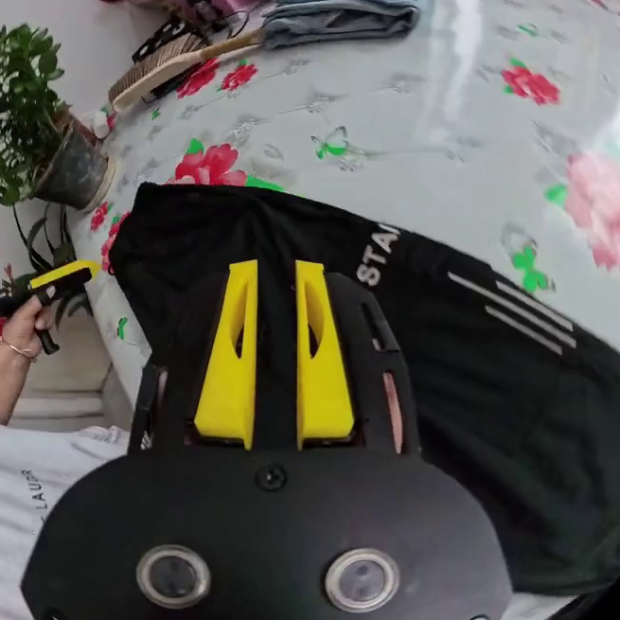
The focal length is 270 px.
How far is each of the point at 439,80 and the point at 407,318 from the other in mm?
299

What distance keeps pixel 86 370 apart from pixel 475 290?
2.33m

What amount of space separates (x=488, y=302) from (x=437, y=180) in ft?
0.42

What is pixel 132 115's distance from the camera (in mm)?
525

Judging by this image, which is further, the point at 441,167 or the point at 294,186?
the point at 294,186

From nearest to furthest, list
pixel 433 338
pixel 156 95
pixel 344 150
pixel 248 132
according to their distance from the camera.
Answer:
pixel 433 338
pixel 344 150
pixel 248 132
pixel 156 95

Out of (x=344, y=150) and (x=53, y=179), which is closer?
(x=344, y=150)

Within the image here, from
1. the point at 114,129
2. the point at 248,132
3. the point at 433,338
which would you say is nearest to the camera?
the point at 433,338

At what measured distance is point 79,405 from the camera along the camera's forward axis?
158.8 cm

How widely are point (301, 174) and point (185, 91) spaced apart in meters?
0.45

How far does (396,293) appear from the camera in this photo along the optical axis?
0.22 metres

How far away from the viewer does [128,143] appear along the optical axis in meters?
0.49

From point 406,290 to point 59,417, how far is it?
246.9 centimetres

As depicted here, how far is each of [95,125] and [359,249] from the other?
996 mm

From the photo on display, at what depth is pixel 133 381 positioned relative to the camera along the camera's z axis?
344mm

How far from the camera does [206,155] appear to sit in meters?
0.36

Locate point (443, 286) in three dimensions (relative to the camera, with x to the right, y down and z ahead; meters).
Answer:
(0.111, -0.017, 0.210)

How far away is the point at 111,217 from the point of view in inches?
17.98

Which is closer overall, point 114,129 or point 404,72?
point 404,72

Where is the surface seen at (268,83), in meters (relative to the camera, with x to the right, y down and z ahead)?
(-0.054, -0.371, 0.335)

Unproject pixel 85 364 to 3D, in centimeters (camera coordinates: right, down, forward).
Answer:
(-163.8, 47.7, 151.7)

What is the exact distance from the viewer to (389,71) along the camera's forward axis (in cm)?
26.4

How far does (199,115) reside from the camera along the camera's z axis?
388 mm
